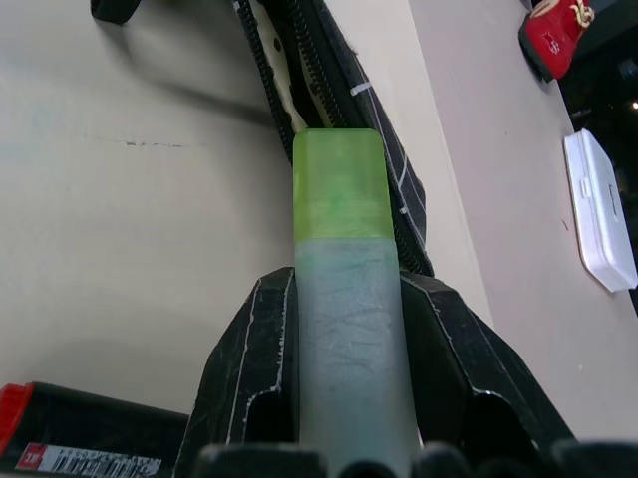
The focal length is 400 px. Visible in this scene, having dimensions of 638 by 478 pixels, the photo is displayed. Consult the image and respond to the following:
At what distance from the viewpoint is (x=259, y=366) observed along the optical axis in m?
0.061

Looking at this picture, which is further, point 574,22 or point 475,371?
point 574,22

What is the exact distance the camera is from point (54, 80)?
0.128 m

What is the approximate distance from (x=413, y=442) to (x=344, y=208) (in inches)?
2.00

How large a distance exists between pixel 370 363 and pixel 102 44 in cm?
14.5

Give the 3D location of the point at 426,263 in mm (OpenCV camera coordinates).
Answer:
(32, 7, 113)

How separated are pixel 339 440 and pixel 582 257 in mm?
464

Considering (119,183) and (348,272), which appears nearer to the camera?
(348,272)

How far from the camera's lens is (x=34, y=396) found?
92 millimetres

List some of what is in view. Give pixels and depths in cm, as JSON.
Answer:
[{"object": "highlighter", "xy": [341, 258], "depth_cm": 8.7}]

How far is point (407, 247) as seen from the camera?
11.1cm

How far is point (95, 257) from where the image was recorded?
0.392 feet

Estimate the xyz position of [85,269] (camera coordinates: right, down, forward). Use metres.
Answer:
(-0.068, 0.009, 0.117)

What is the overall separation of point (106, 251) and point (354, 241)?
81mm

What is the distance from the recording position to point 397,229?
110 millimetres

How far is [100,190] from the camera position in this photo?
12.7 cm

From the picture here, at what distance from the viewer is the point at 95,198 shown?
125 mm

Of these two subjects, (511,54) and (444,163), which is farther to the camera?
(511,54)
